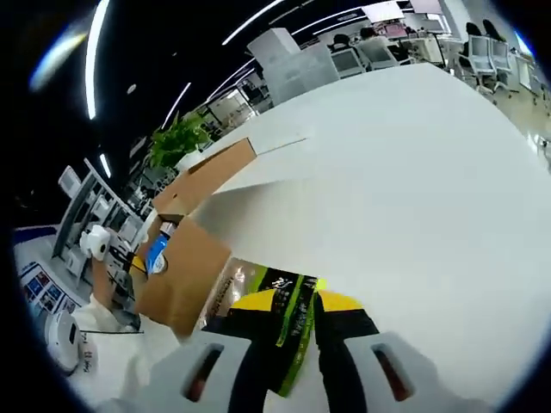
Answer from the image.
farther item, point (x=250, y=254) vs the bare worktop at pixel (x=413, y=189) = point (x=250, y=254)
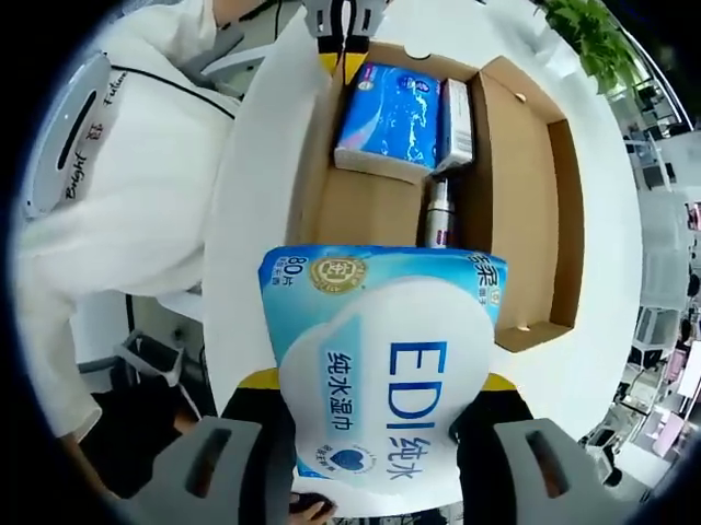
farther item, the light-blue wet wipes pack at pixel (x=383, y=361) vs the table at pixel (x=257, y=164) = table
